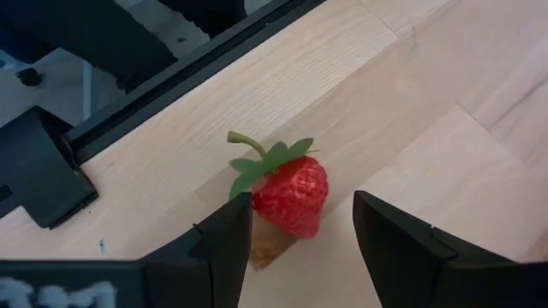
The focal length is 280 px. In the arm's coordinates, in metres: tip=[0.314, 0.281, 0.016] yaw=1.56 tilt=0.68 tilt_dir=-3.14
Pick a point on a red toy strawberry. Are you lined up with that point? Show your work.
Red toy strawberry: pixel (291, 196)
Where the gripper would land, going straight down: (302, 202)
Error right in the image ≈ -0.004 m
Error up in the image ≈ 0.002 m
Image right, in the arm's axes = (cos(yaw), sin(yaw)) = (cos(1.56), sin(1.56)) = (0.011, 1.000)
Image up, in the arm's axes = (-sin(yaw), cos(yaw)) = (-1.000, 0.011)
Move = error right × image right + error up × image up = -0.004 × (0.011, 1.000) + 0.002 × (-1.000, 0.011) = (-0.002, -0.004) m
Target = tip + move = (0.314, 0.281) + (-0.002, -0.004) = (0.312, 0.277) m
Distance to move = √((-0.002)² + (-0.004)²) = 0.004 m
Lined up (within 0.02 m)? 0.004 < 0.02, so yes
